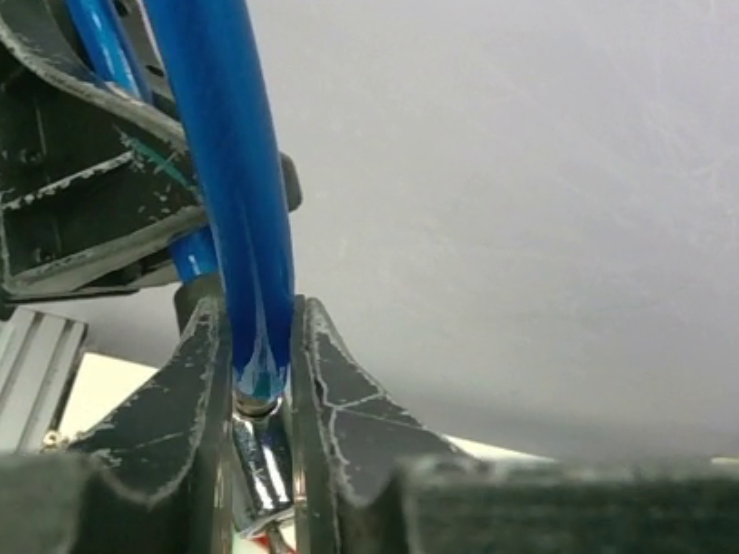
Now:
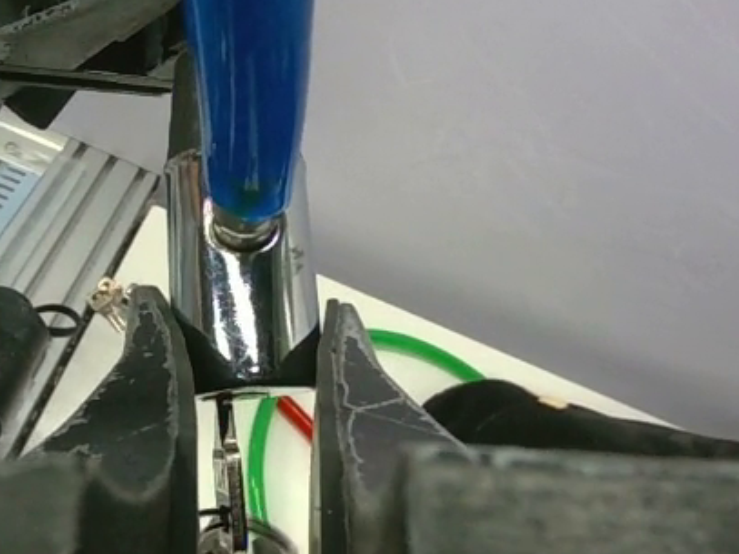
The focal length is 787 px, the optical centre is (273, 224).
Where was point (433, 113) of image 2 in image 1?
[333, 224]
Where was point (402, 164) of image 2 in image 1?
[313, 274]
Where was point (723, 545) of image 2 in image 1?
on the gripper
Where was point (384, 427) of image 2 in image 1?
on the gripper
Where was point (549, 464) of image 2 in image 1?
on the gripper
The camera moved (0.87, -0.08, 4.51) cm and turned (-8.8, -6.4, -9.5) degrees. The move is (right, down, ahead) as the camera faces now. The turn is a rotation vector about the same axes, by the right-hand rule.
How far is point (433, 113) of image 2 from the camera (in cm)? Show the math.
Match in image 1: (333, 224)
Lens distortion: small
Corrected for the turn = (333, 224) rotated by (8.8, 6.4, 9.5) degrees = (433, 119)
Shift in y = 119 - 113 = 6 px, too small to triangulate
Depth by eye ≈ 63.0 cm
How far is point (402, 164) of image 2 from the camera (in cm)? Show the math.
Match in image 1: (313, 274)
Lens distortion: small
Corrected for the turn = (313, 274) rotated by (8.8, 6.4, 9.5) degrees = (403, 167)
Shift in y = 167 - 164 = 3 px, too small to triangulate
Depth by eye ≈ 67.0 cm
